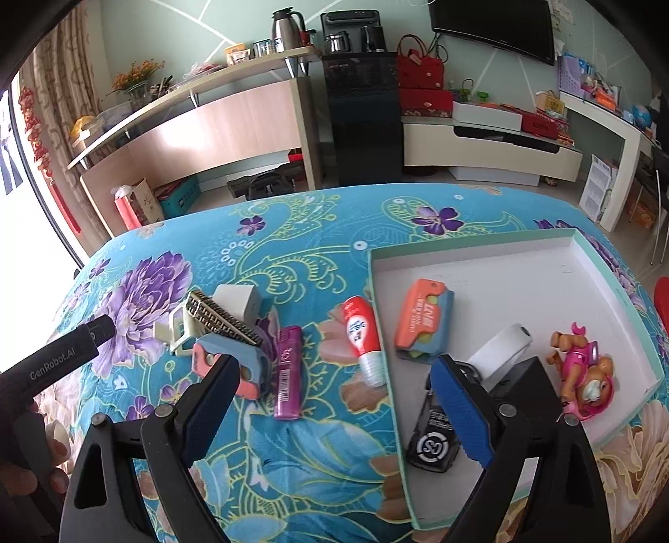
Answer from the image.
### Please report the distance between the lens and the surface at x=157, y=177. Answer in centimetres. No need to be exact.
about 127 centimetres

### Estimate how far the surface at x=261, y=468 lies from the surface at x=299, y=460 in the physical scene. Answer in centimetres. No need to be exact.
about 3 centimetres

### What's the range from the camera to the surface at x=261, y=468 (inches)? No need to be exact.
about 6 inches

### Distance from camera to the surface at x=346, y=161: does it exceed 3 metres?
no

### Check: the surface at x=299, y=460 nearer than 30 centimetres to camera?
yes

